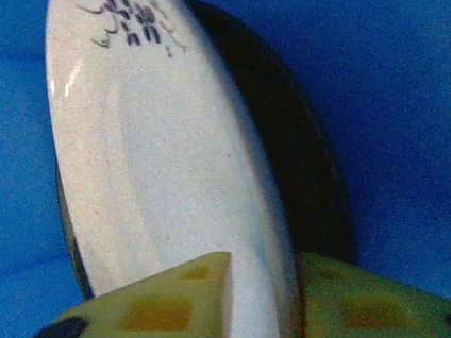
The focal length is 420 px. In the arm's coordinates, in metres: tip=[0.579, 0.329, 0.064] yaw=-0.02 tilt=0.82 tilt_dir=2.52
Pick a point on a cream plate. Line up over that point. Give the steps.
Cream plate: pixel (164, 136)
Where the gripper would land: (308, 252)
Gap right in the image ≈ -0.051 m
Gap up in the image ≈ 0.028 m
Image right, in the arm's axes = (cos(yaw), sin(yaw)) = (cos(-0.02), sin(-0.02)) = (1.000, -0.020)
Image up, in the arm's axes = (-sin(yaw), cos(yaw)) = (0.020, 1.000)
Move = gap right · image right + gap up · image up = -0.051 · (1.000, -0.020) + 0.028 · (0.020, 1.000) = (-0.050, 0.029) m
New position = tip + move = (0.579, 0.329) + (-0.050, 0.029) = (0.529, 0.358) m
Length of the move = √((-0.050)² + 0.029²) = 0.058 m
Lined up before the move (within 0.02 m)? 0.058 ≥ 0.02, so no
